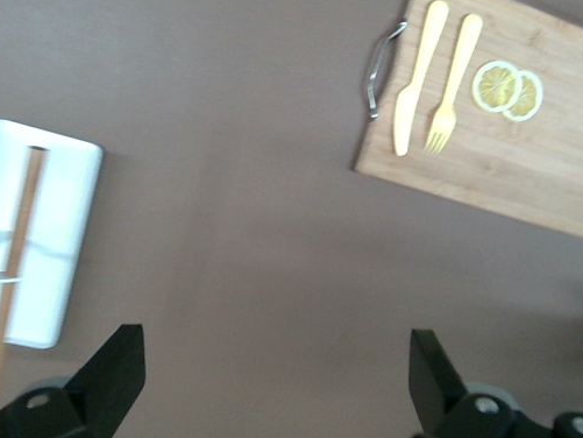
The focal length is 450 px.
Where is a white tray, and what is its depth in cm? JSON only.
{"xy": [73, 160], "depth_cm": 47.3}
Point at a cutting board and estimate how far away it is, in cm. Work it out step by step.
Location: (541, 171)
Opposite edges: (475, 206), (540, 12)
Size in pixels = sqrt((540 - 475)^2 + (206 - 12)^2) = 205 px
Real size ≈ 24.4 cm
Distance = focal length * real size / size in pixels = 450 * 24.4 / 205 = 53.6 cm
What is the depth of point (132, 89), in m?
0.478
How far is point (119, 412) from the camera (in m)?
0.132
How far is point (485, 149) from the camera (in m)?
0.550
